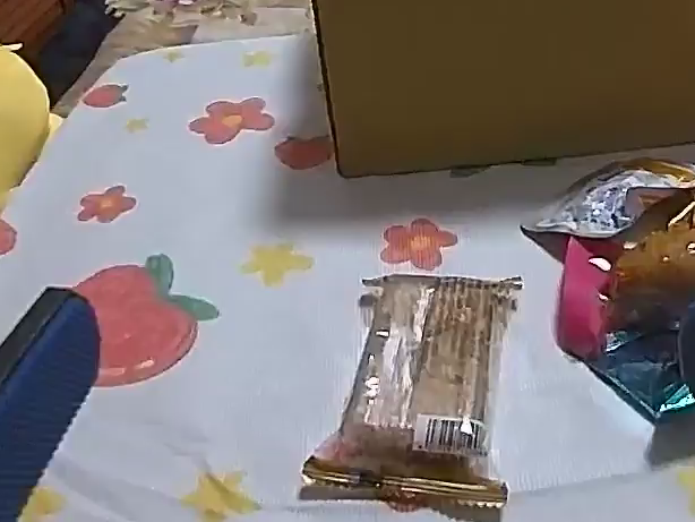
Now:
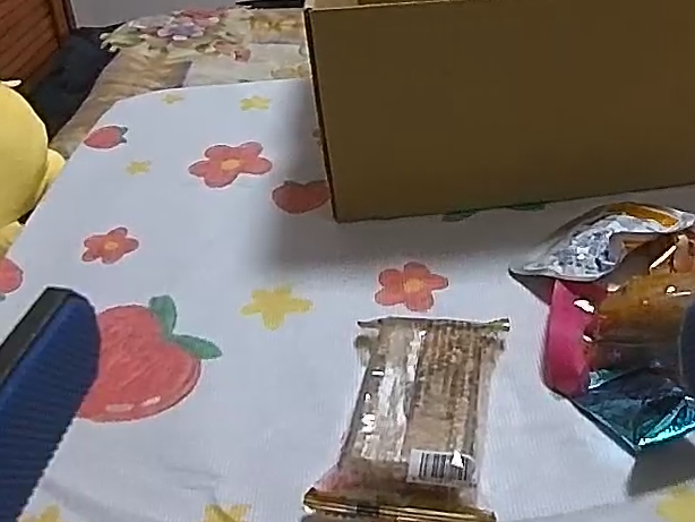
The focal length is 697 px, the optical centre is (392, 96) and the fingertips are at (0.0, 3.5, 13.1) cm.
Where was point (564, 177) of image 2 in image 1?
[576, 132]
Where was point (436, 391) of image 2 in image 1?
[444, 352]
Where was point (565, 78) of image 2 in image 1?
[579, 24]
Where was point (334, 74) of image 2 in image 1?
[337, 21]
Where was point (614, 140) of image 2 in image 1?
[629, 92]
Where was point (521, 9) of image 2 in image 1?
out of view
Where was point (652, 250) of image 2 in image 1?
[671, 207]
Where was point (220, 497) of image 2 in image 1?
[212, 464]
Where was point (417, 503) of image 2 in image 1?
[423, 472]
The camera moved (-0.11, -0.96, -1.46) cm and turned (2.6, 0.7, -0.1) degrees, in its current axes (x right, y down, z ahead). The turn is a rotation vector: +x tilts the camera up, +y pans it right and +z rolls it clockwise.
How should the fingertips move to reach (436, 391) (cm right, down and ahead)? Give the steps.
In image 1: (444, 352)
Lens distortion: too large to triangulate
Depth ~ 23.7 cm
Right of the camera ~ 1.6 cm
Down from the camera ~ 10.7 cm
From the fingertips = (right, down, depth) - fingertips = (1.6, 10.7, 23.7) - (0.0, 3.5, 13.1) = (1.6, 7.2, 10.6) cm
Between the fingers? no
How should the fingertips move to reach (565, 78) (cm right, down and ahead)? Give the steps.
In image 1: (579, 24)
Lens distortion: small
Corrected for the turn = (579, 24) rotated by (-2.6, -0.7, 0.1) degrees = (569, 56)
Disparity in y = 56 - 78 = -22 px
Pixels from centre = 56 - 96 = -40 px
Depth = (focal length * move down - pixels from centre * move ahead) / disparity = (697 * (-0.96) - (-40) * (-1.46)) / (-22) = (-669.12 - 58.4) / (-22) = -727.52 / (-22) = 33.1 cm
Right of the camera = (x - centre x) * depth / focal length = (565 - 392) * 33.1 / 697 = 8.2 cm
Down from the camera = (y - centre y) * depth / focal length = (78 - 96) * 33.1 / 697 = -0.9 cm
From the fingertips = (right, down, depth) - fingertips = (8.2, -0.9, 33.1) - (0.0, 3.5, 13.1) = (8.2, -4.4, 20.0) cm
Between the fingers? no
